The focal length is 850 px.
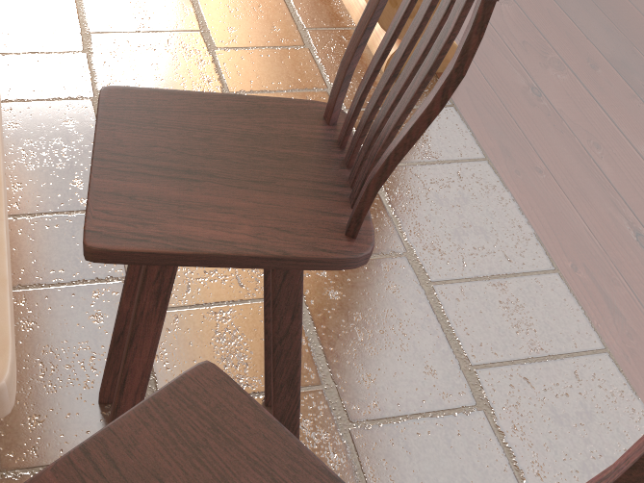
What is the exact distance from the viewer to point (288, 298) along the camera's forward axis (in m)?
1.39

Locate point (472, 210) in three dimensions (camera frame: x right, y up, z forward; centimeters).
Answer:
(47, 10, 272)

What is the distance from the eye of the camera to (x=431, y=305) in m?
2.39

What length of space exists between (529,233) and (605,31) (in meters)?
1.44

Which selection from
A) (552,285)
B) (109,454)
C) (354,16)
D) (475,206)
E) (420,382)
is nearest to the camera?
(109,454)

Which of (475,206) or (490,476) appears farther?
(475,206)

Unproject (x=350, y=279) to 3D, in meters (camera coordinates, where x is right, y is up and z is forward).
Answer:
(0.08, -0.11, 2.41)

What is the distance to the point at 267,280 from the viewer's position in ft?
5.51

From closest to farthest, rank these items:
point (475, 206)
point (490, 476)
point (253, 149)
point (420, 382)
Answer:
1. point (253, 149)
2. point (490, 476)
3. point (420, 382)
4. point (475, 206)

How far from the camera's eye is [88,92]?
2818mm

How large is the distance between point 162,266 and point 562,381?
52.9 inches

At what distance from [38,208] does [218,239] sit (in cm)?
135

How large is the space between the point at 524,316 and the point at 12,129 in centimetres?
164

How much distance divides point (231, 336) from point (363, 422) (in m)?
0.41

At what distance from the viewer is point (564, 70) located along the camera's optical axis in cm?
342

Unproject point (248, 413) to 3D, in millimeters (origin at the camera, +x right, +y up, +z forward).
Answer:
(-88, -206, 1012)

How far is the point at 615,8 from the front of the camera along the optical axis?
388 centimetres

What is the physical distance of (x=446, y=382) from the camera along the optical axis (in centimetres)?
220

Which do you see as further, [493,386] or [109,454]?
[493,386]

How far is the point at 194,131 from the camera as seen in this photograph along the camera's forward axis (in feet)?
4.53

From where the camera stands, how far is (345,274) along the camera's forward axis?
2.42 meters

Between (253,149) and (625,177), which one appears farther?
(625,177)

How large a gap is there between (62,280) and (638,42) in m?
2.64
